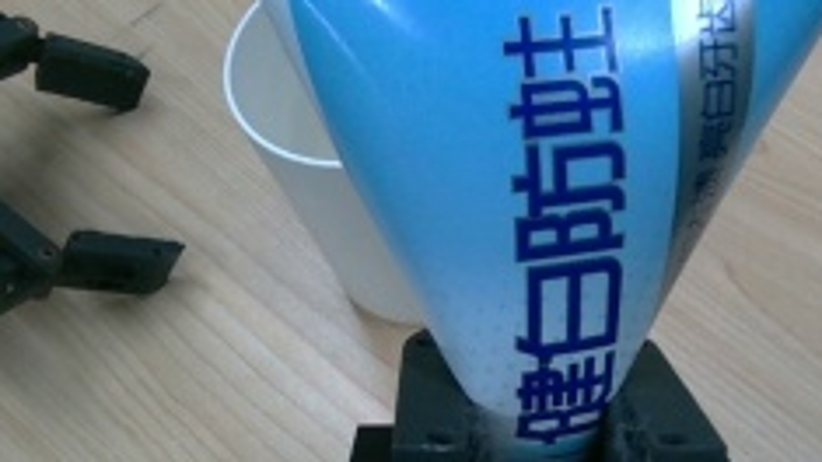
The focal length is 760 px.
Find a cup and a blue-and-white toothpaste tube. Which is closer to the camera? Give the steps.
Cup: at (274, 113), depth ≈ 21.5 cm
Blue-and-white toothpaste tube: at (547, 61), depth ≈ 5.9 cm
Compare the depths: 5.9 < 21.5
Closer to the camera: blue-and-white toothpaste tube
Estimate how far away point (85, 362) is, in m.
0.276
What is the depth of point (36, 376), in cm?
27.6
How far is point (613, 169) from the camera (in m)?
0.063
